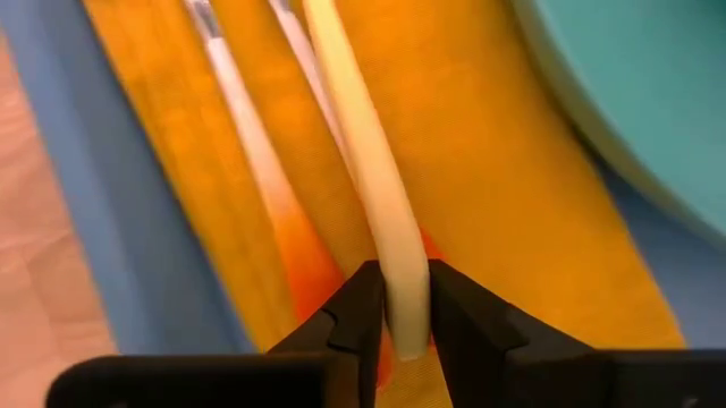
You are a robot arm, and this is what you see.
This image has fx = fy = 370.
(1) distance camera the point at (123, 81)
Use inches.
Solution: 4.4 in
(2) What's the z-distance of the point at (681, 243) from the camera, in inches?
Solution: 5.0 in
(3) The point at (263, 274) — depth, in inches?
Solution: 4.4 in
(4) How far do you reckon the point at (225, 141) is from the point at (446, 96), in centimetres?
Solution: 7.3 cm
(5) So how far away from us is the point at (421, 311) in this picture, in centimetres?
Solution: 9.5 cm
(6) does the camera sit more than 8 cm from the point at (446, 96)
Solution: yes
